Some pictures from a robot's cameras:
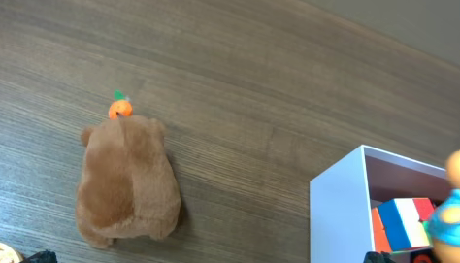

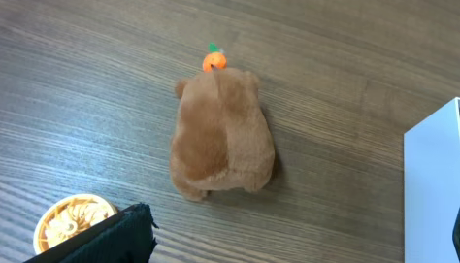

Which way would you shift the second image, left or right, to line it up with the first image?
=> Left.
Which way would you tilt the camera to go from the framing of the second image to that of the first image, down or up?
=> Up.
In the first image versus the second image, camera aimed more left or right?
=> Right.
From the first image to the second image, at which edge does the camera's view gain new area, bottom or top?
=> Bottom.
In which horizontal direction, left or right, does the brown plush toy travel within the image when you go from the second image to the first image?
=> Left.
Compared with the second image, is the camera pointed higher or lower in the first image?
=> Higher.
